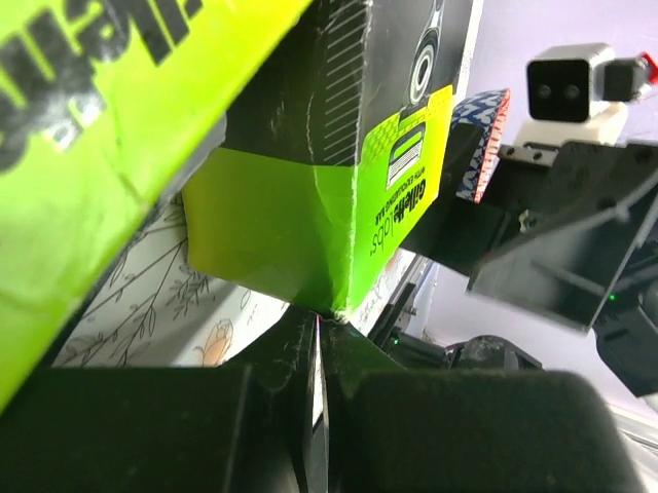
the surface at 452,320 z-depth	740 mm
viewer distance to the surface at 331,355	86 mm
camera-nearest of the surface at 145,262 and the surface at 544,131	the surface at 145,262
